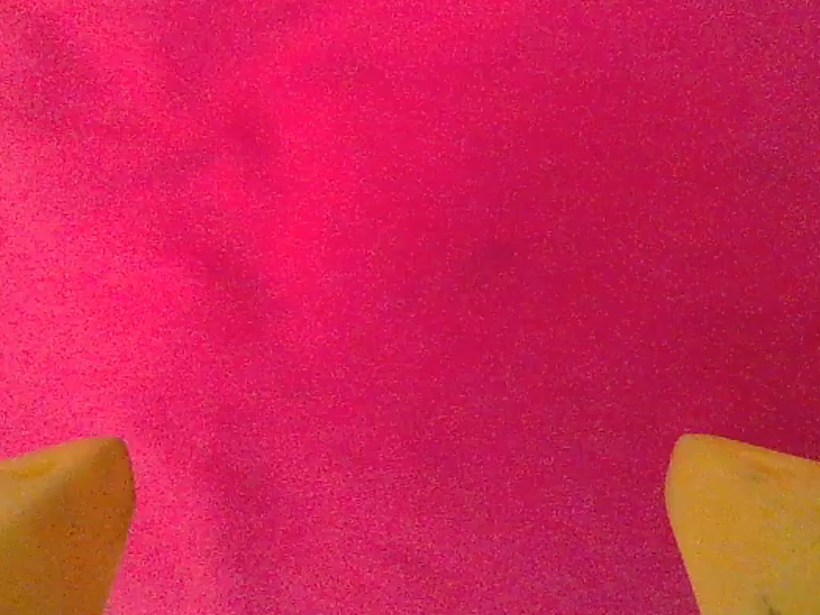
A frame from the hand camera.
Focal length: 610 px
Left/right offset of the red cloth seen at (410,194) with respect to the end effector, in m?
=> Right by 0.002 meters.
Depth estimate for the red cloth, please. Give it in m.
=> 0.125 meters.
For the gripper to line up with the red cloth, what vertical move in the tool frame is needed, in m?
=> Up by 0.025 meters.
